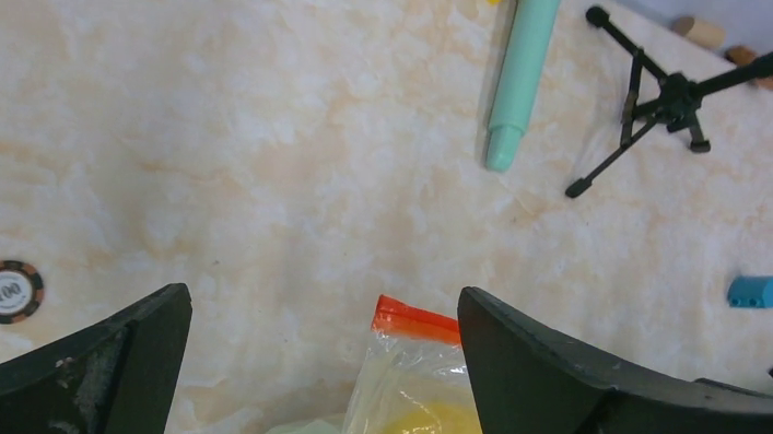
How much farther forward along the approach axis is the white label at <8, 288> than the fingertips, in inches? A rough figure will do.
3 inches.

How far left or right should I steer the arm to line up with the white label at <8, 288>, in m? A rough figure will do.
Left by 0.20 metres.

